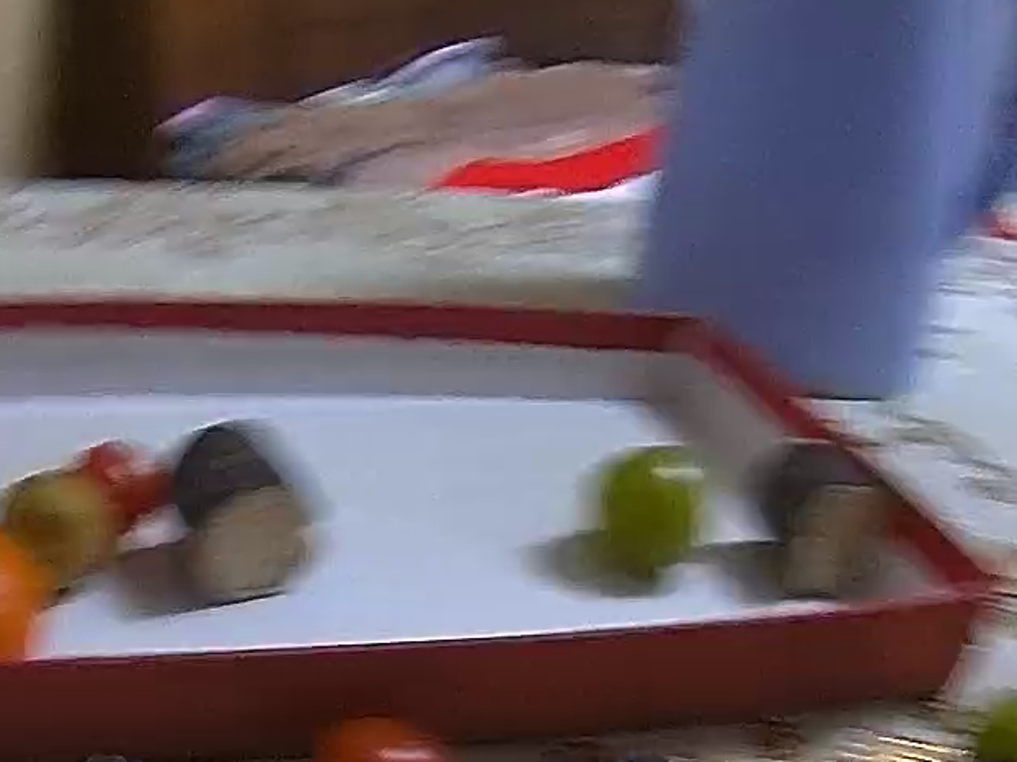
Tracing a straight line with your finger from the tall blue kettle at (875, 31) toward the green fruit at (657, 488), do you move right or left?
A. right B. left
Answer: B
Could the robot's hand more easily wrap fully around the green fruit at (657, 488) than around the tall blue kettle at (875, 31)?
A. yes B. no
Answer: A
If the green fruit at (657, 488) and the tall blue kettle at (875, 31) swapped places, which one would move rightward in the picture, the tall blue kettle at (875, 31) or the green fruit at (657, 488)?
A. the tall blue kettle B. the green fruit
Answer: B
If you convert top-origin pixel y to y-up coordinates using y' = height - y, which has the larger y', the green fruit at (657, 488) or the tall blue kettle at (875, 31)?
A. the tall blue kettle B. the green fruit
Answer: A
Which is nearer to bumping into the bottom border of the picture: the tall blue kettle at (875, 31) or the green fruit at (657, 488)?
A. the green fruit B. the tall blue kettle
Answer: A
